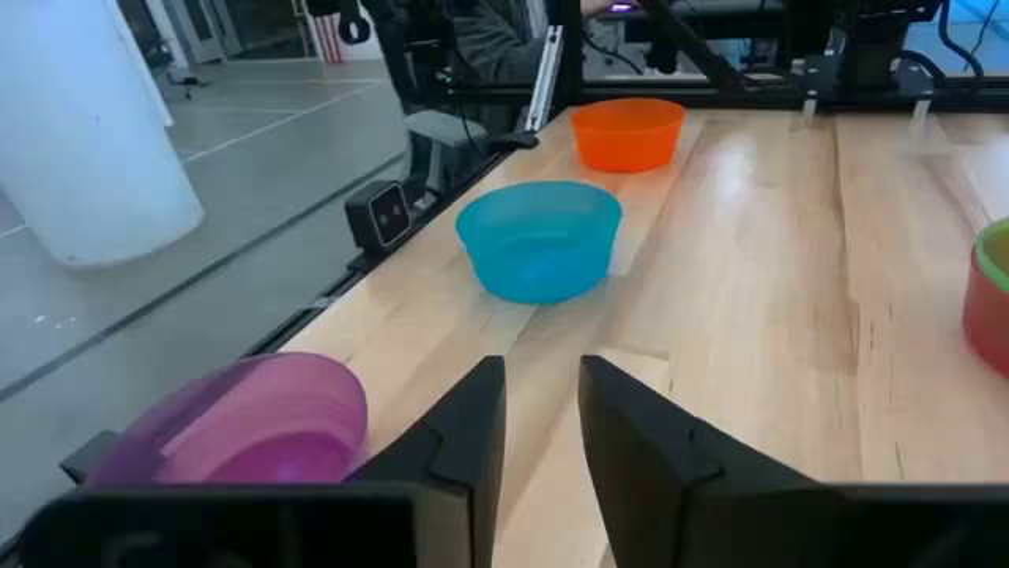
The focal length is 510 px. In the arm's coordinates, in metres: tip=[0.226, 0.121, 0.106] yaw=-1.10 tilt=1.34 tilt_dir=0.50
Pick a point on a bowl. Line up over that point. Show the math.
Bowl: at (538, 229)
Spot straight below the gripper: below the picture
Offset right in the picture ~ 0.004 m
Offset up in the picture ~ 0.302 m
Picture right, in the arm's axes = (cos(yaw), sin(yaw)) = (cos(-1.10), sin(-1.10)) = (0.454, -0.891)
Picture up, in the arm's axes = (-sin(yaw), cos(yaw)) = (0.891, 0.454)
Move = offset right * picture right + offset up * picture up = 0.004 * (0.454, -0.891) + 0.302 * (0.891, 0.454) = (0.271, 0.134) m
New position = tip + move = (0.226, 0.121) + (0.271, 0.134) = (0.497, 0.255) m
Length of the move = sqrt(0.271**2 + 0.134**2) = 0.302 m
Lined up before the move (within 0.02 m)? 0.302 >= 0.02, so no
